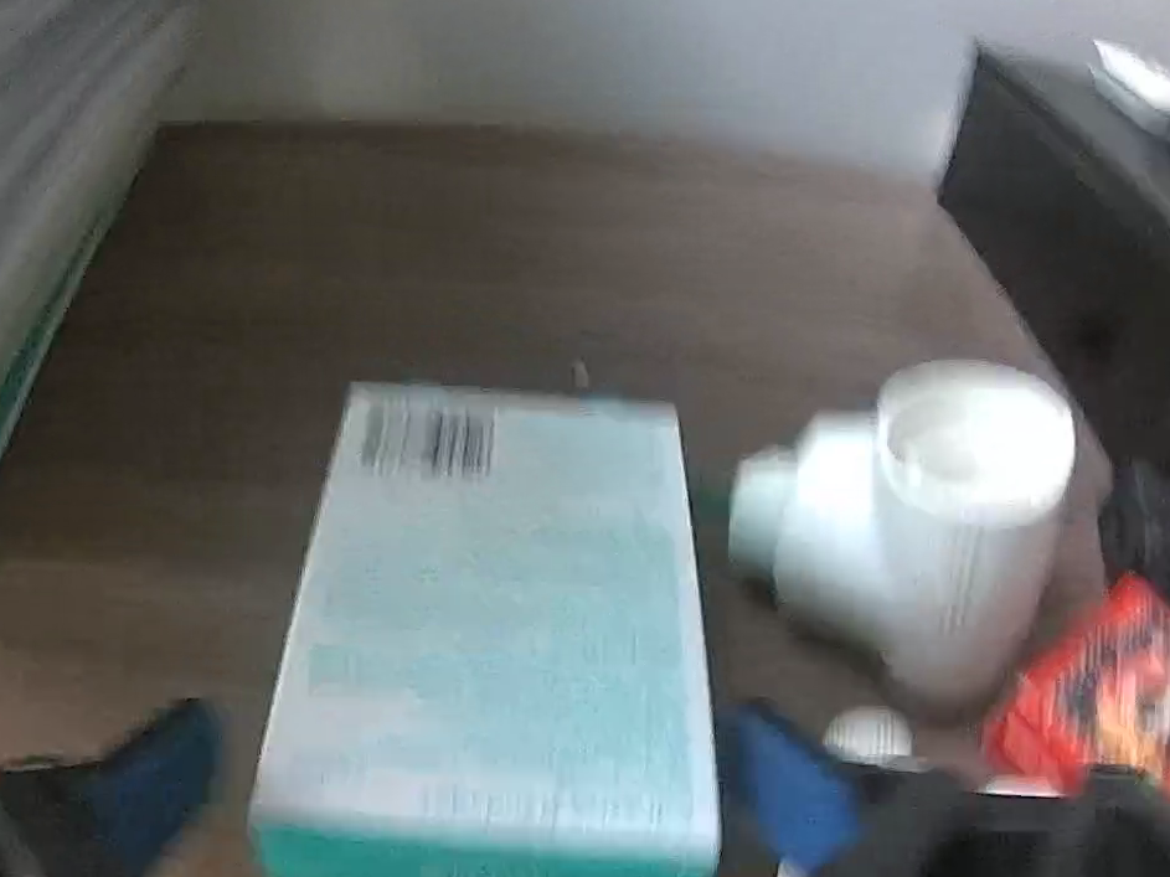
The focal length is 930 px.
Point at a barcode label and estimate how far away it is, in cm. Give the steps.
Position in the image: (407, 439)
Edge pixels: (363, 436), (493, 443)
Size in the image = sqrt((493 - 363)**2 + (443 - 436)**2) = 130 px
True size ~ 2.5 cm
Depth = focal length * true size / size in the image = 930 * 2.5 / 130 = 17.9 cm
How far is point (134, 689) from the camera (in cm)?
17.1
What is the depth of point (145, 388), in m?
0.236
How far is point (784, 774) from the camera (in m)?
0.109
